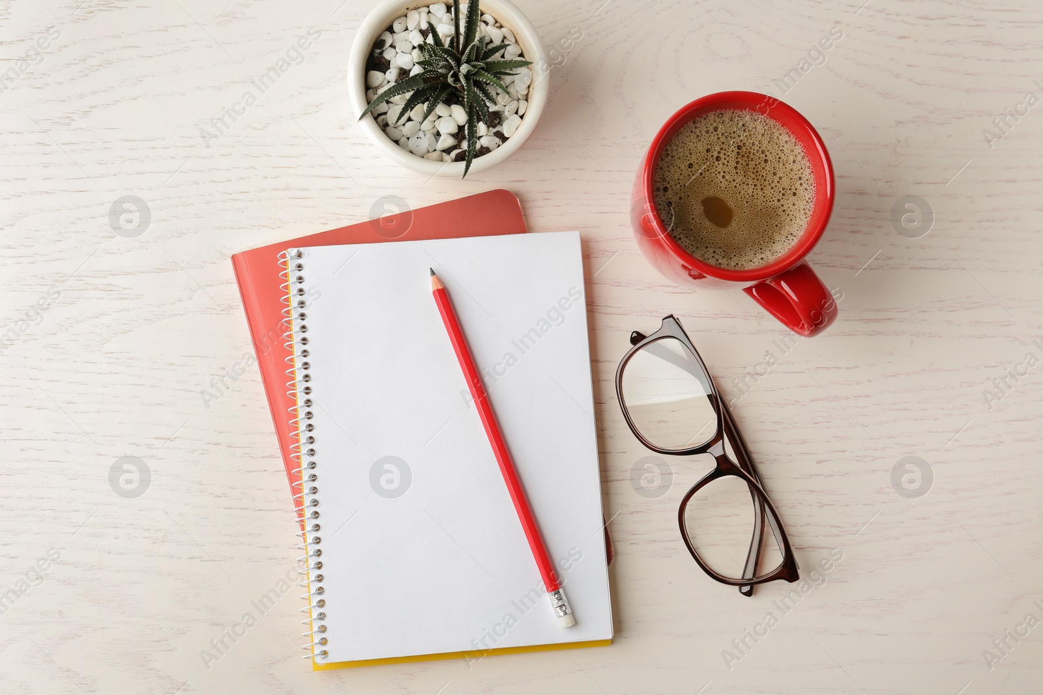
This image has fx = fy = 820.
1. From the viewpoint of this shot, is the red notebook cover seen at (363, 232) under 80cm away? Reply YES or NO.
YES
2. What's the depth to the blank white page seen at (439, 450) (centimetres)?
40.7cm
3. How far back from the lens is the eyeglass lens seen at (669, 396) (centimetres)?
41.7cm
4. Give me the direct distance from the red coffee mug seen at (764, 281) to the blank white page seen at (439, 450). Answer in centimetres.
17.5cm
5. Please report the distance between the lens and the red coffee mug seen at (764, 281). Answer in centimetres.
36.5cm
6. Checking: how far is the eyeglasses seen at (693, 429) from my camera right now (centimetres)?
41.5cm
7. how far apart the red notebook cover seen at (363, 232) and the red pencil seen at (503, 453)
Answer in centimetres.
13.3cm
